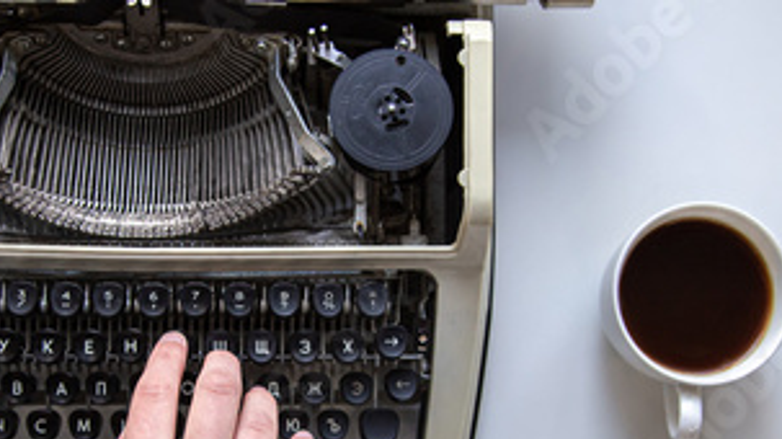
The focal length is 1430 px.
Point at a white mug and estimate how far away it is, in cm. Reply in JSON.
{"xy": [698, 378], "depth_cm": 61.8}
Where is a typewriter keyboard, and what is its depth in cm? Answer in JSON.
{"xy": [94, 352], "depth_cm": 60.6}
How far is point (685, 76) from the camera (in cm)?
67.4
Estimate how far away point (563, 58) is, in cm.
67.2
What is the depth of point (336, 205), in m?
0.615
